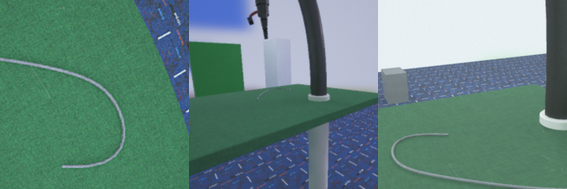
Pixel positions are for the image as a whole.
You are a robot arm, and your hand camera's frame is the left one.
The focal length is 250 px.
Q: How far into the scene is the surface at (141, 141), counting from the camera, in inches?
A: 16.4 in
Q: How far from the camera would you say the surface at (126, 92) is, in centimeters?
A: 39.1 cm
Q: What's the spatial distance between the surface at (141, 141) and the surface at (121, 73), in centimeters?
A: 12.3 cm
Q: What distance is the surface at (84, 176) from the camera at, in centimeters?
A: 40.8 cm
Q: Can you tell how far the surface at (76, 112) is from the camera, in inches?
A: 15.0 in
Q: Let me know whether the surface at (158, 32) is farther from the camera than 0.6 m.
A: Yes
